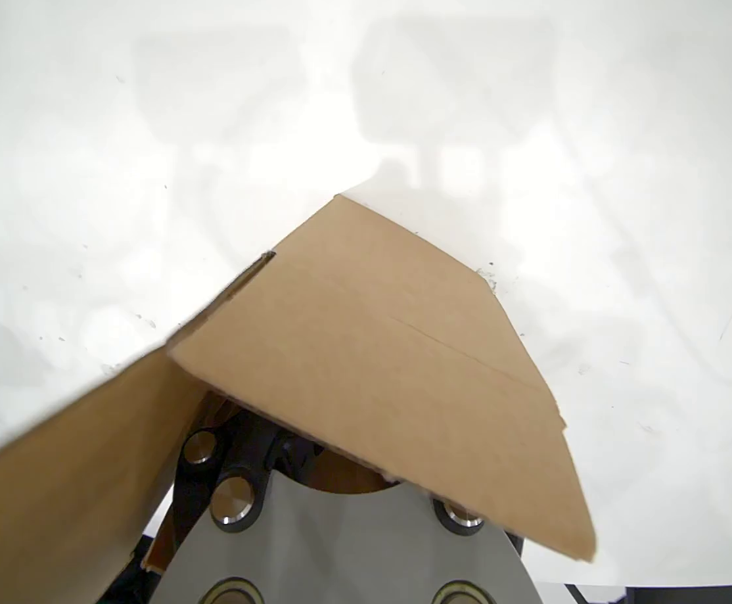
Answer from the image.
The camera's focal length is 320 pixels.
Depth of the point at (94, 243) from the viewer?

17.9 centimetres

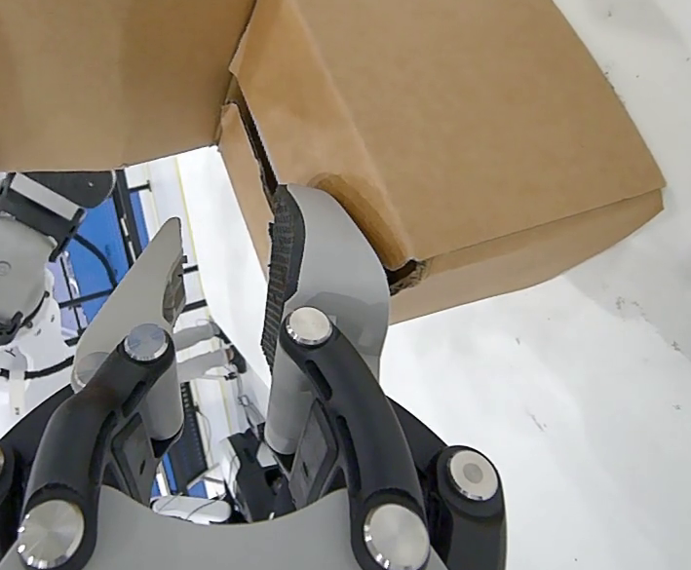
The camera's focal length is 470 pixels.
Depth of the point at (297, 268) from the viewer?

10.0 centimetres

